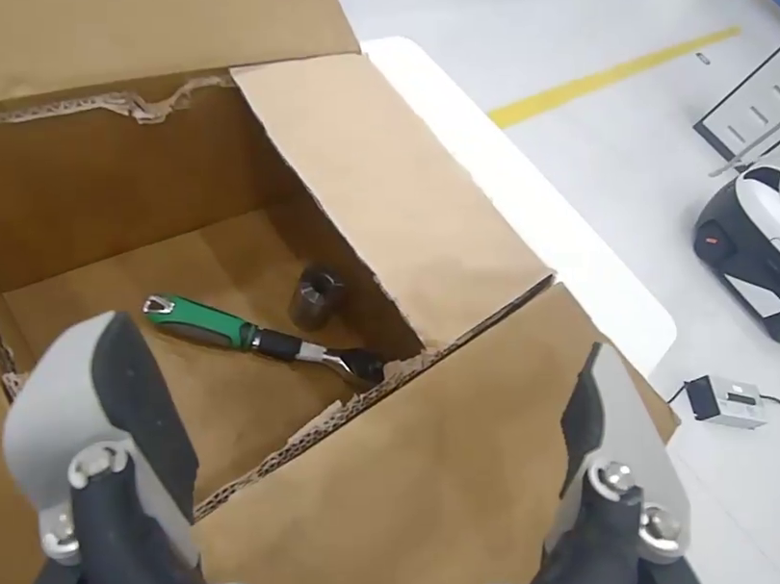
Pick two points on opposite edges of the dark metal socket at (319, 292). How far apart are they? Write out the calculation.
Real size ≈ 5.5 cm
Edge pixels: (302, 329), (329, 272)
Size in the image = √((329 − 302)² + (329 − 272)²) = 63 px
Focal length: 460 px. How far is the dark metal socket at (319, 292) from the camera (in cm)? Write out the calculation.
Depth = focal length × real size / size in the image = 460 × 5.5 / 63 = 40.2 cm
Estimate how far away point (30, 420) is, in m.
0.076
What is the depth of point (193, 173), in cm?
35.2
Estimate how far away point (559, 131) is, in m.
1.972
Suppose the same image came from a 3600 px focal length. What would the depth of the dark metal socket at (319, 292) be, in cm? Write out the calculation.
Depth = focal length × real size / size in the image = 3600 × 5.5 / 63 = 314.3 cm
